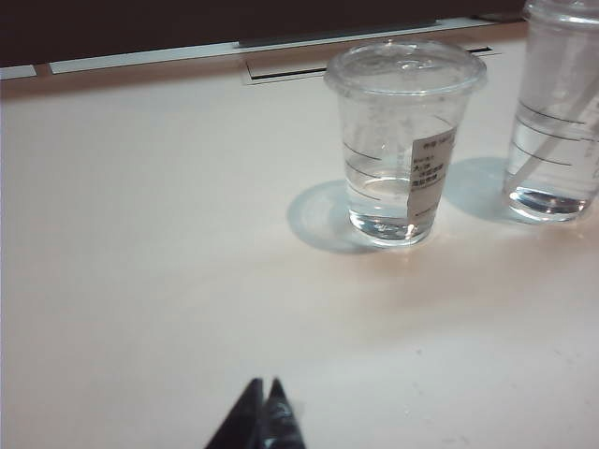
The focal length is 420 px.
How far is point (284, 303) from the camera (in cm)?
27.5
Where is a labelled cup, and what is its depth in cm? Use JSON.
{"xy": [402, 140], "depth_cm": 25.2}
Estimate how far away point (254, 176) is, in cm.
40.3
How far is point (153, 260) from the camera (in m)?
0.316
